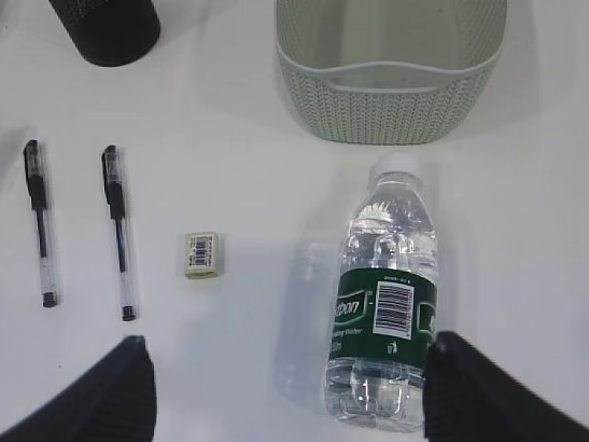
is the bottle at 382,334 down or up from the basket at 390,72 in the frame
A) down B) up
A
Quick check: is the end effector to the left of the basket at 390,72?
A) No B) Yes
B
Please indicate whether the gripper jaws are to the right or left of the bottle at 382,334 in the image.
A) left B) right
A
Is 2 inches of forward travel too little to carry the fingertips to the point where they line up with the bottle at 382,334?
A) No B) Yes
B
